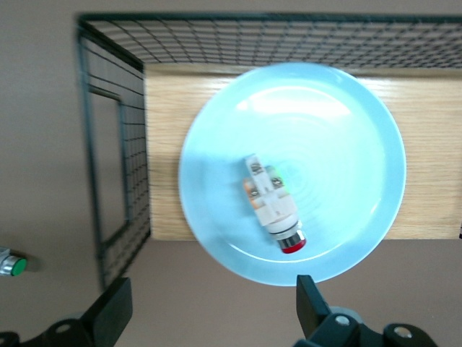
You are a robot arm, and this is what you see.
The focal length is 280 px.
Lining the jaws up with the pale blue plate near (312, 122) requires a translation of 3 in to the right and 4 in up.
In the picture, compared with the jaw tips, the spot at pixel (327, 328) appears lower.
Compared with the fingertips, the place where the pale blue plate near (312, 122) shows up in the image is higher.
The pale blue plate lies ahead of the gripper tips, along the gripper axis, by 3 in.
